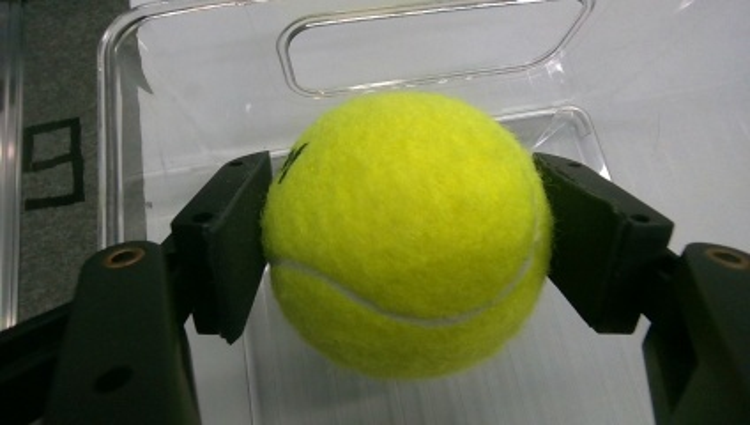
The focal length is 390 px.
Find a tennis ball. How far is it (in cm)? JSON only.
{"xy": [434, 298], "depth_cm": 7.7}
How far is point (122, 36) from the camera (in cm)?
7.9
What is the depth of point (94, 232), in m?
0.813
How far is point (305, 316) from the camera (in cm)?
8.5
